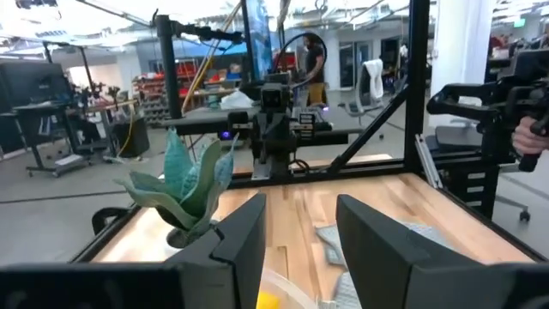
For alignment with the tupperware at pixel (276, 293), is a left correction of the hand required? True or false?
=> true
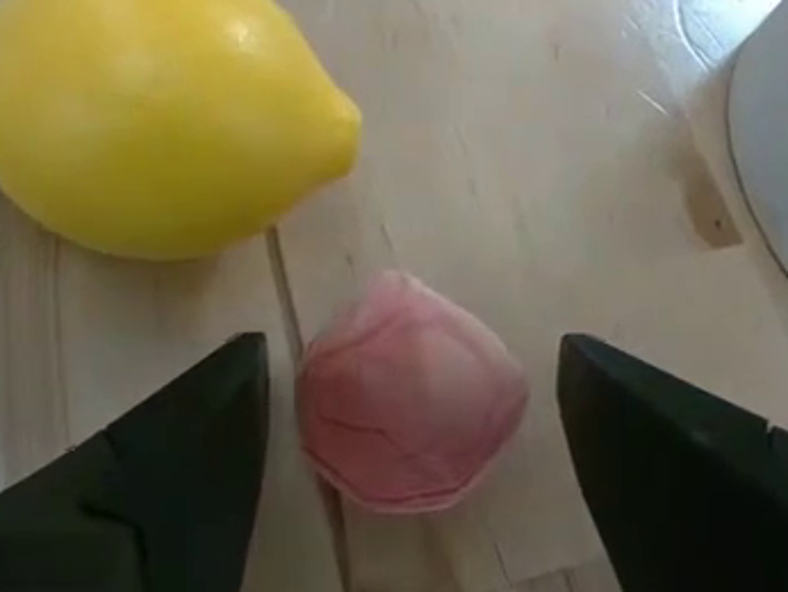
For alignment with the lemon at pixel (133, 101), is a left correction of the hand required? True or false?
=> true
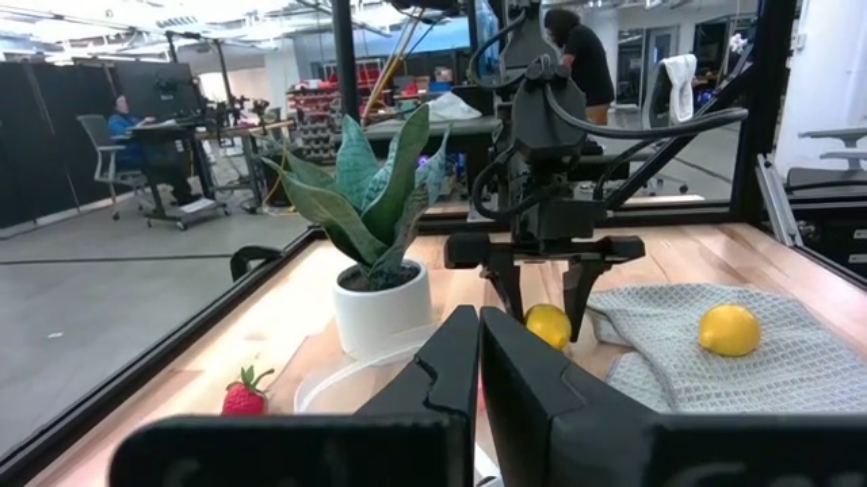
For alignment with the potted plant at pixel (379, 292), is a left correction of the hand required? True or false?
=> true
